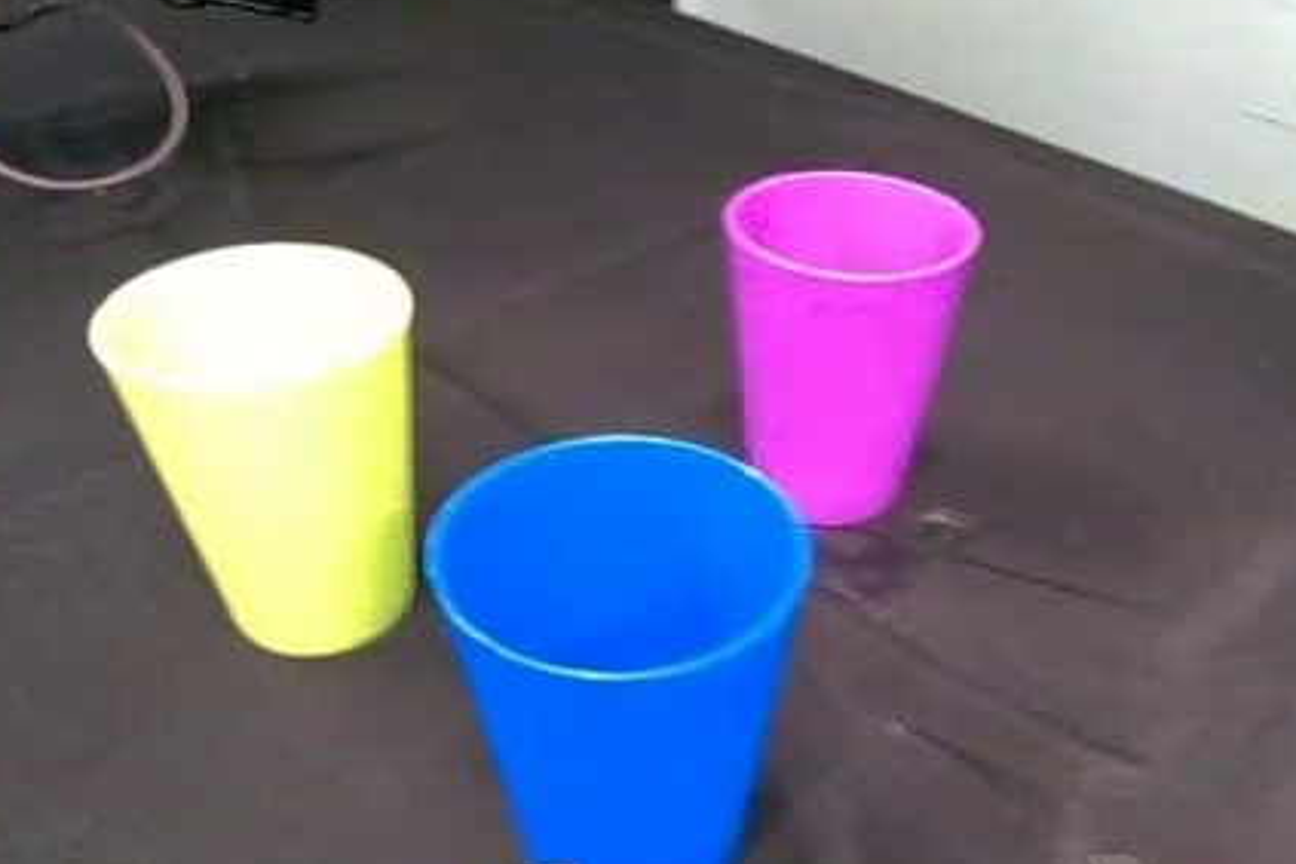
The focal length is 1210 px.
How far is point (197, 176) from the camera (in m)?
0.496
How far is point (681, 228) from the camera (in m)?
0.483
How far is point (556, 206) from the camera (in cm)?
49.1
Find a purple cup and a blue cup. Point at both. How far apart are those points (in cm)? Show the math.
Purple cup: at (822, 301), depth ≈ 28.7 cm
Blue cup: at (617, 577), depth ≈ 24.7 cm
Difference in the image plane ≈ 7.9 cm
Depth difference = 28.7 − 24.7 = 4.0 cm
Straight-line distance = √(difference in the image plane² + depth difference²) = √(7.9² + 4.0²) = 8.9 cm
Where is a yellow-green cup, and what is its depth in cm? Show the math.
Pixel: (292, 317)
Edges: (250, 246), (255, 642)
Span in the image = √((255 − 250)² + (642 − 246)²) = 396 px
Physical span ≈ 9.2 cm
Depth = focal length × physical span / span in the image = 1210 × 9.2 / 396 = 28.1 cm
